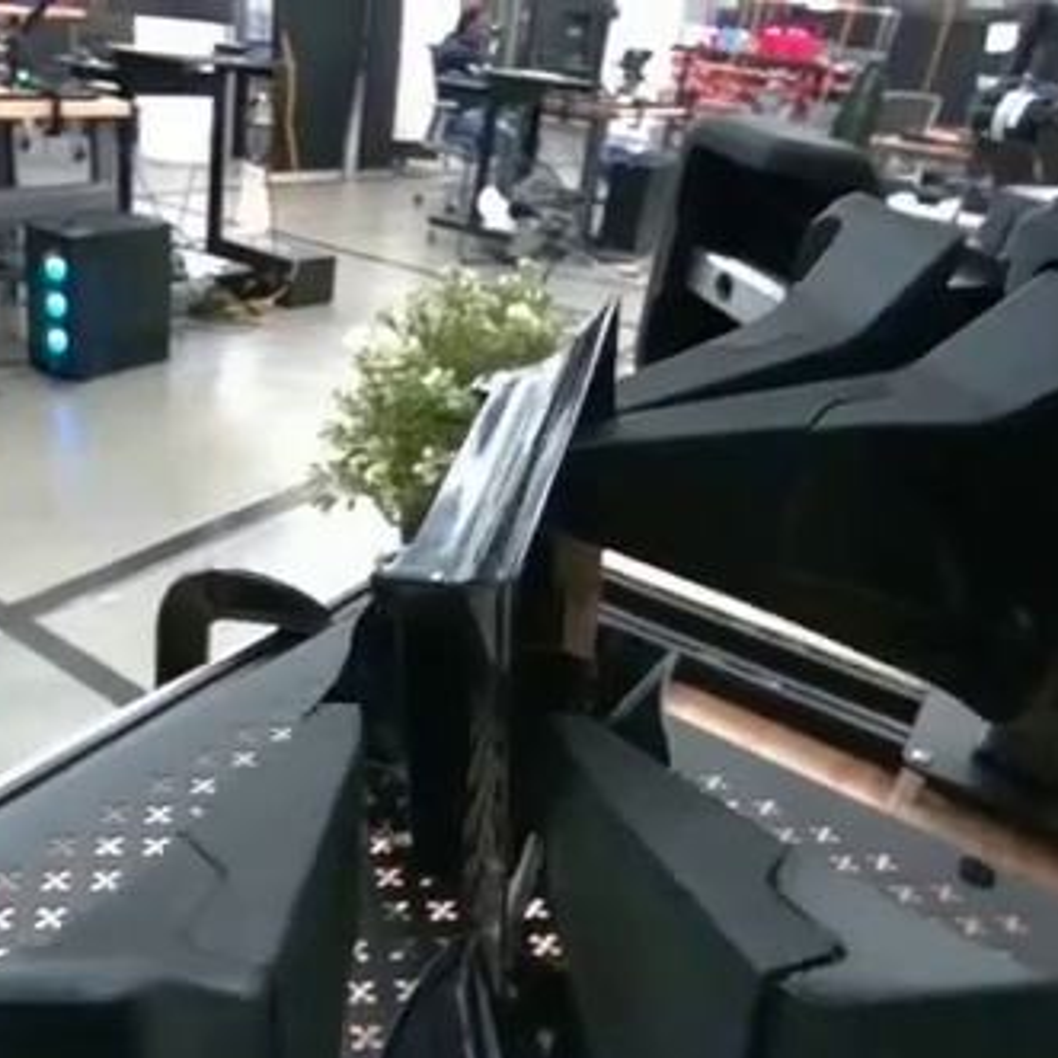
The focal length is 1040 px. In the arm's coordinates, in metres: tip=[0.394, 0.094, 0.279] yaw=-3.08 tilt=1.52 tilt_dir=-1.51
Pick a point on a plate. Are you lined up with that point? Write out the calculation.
Plate: at (461, 692)
Spot straight below the gripper: (471, 764)
Gap right in the picture ≈ -0.003 m
Gap up in the picture ≈ -0.005 m, ignoring height (the point only appears above the landing spot because of the viewpoint)
Picture right, in the arm's axes = (cos(yaw), sin(yaw)) = (cos(-3.08), sin(-3.08)) = (-0.998, -0.062)
Picture up, in the arm's axes = (-sin(yaw), cos(yaw)) = (0.062, -0.998)
Move = gap right * picture right + gap up * picture up = -0.003 * (-0.998, -0.062) + (-0.005) * (0.062, -0.998) = (0.003, 0.005) m
New position = tip + move = (0.394, 0.094) + (0.003, 0.005) = (0.397, 0.099) m
Distance to move = sqrt(0.003^2 + 0.005^2) = 0.006 m
Lined up (within 0.02 m)? 0.006 < 0.02, so yes
